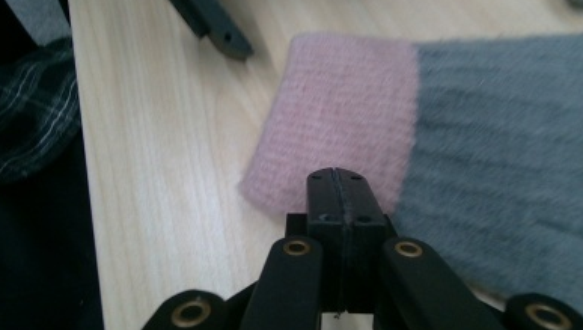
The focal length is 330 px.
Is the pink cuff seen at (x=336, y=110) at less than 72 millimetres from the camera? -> No
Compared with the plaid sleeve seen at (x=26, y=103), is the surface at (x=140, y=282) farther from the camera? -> No
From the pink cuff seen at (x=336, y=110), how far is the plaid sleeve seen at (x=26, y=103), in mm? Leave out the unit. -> 258
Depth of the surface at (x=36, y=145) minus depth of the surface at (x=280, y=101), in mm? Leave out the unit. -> 106
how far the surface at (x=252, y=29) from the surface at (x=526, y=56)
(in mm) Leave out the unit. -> 124
